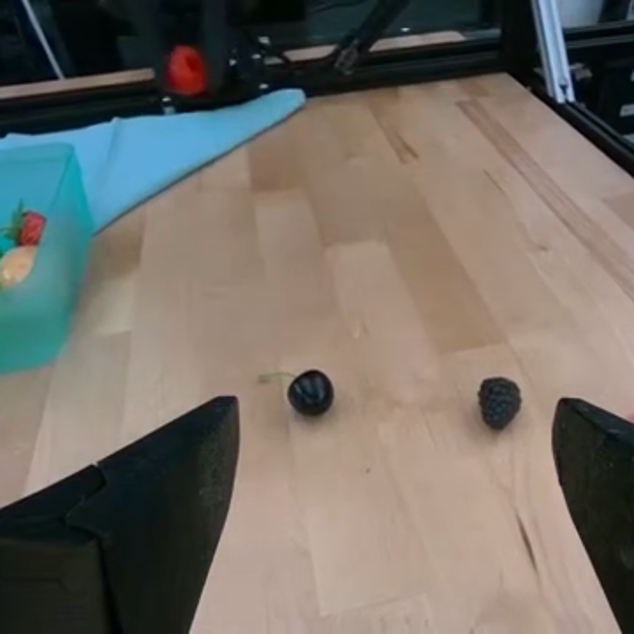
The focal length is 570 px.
gripper pushed 25 cm where it points... still short of the dark berries at (310, 391)?
A: No B: Yes
A
Side offset from my fingertips to the dark berries at (310, 391)?
A: right: 3 cm B: left: 3 cm
B
